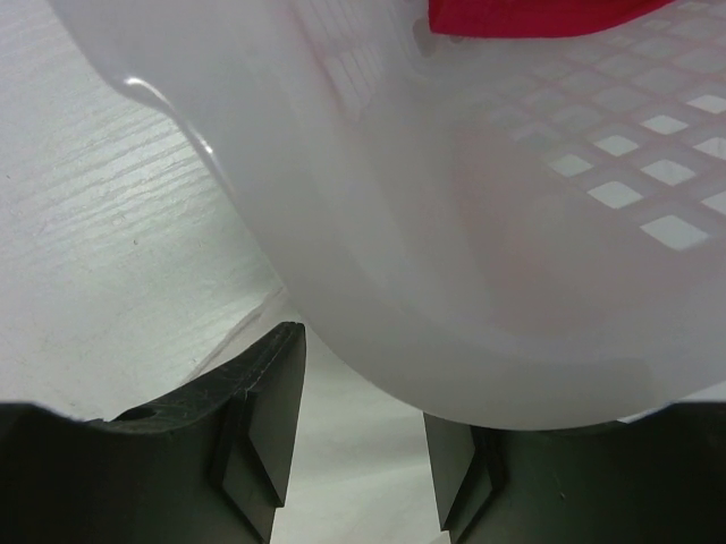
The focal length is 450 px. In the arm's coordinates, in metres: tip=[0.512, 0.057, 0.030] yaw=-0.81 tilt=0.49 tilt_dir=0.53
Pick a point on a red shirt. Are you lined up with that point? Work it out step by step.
Red shirt: at (457, 17)
Where the gripper would land: (346, 300)
Offset right in the picture ~ 0.031 m
Offset up in the picture ~ 0.093 m
Picture right, in the arm's axes = (cos(yaw), sin(yaw)) = (cos(-0.81), sin(-0.81)) = (0.689, -0.724)
Picture up, in the arm's axes = (-sin(yaw), cos(yaw)) = (0.724, 0.689)
Move = offset right * picture right + offset up * picture up = 0.031 * (0.689, -0.724) + 0.093 * (0.724, 0.689) = (0.089, 0.042) m
Target = tip + move = (0.512, 0.057) + (0.089, 0.042) = (0.601, 0.099) m
Length of the move = sqrt(0.089**2 + 0.042**2) = 0.098 m
Lined up (within 0.02 m)? 0.098 >= 0.02, so no
